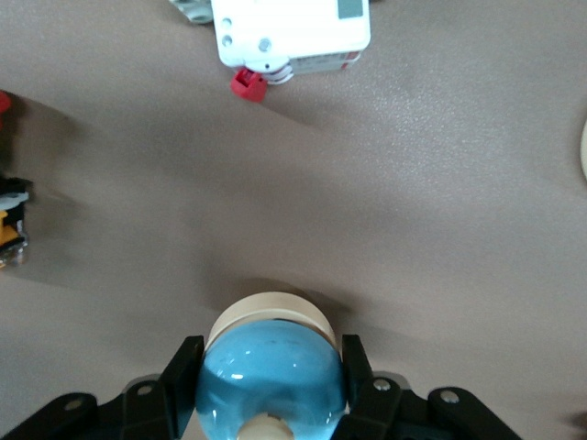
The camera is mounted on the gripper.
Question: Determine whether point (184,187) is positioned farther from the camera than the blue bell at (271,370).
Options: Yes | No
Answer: Yes

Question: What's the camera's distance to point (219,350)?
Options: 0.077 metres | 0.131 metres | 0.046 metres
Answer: 0.131 metres

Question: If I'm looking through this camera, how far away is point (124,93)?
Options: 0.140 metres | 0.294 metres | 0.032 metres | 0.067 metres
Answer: 0.140 metres

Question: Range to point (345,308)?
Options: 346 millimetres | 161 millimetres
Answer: 161 millimetres

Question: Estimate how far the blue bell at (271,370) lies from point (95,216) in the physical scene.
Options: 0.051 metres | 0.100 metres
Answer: 0.100 metres

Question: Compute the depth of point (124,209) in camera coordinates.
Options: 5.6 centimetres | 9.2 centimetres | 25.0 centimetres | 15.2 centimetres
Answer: 15.2 centimetres

